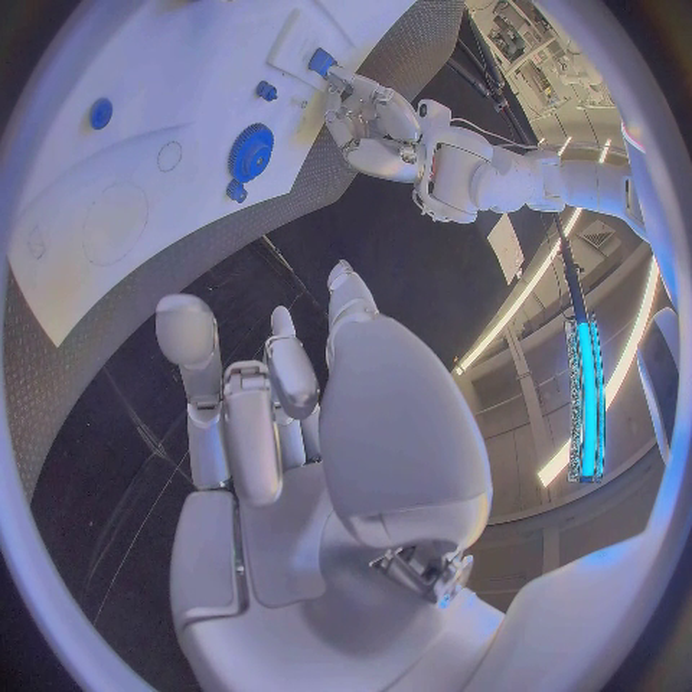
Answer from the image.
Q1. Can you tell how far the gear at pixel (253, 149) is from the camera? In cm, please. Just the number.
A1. 15.5

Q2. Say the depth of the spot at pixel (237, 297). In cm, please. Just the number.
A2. 74.3

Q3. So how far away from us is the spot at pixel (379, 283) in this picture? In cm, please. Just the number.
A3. 101.6

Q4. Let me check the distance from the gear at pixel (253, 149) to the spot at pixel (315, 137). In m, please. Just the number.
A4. 0.156

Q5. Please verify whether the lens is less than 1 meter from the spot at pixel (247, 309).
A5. Yes.

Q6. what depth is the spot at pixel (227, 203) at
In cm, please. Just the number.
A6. 20.4

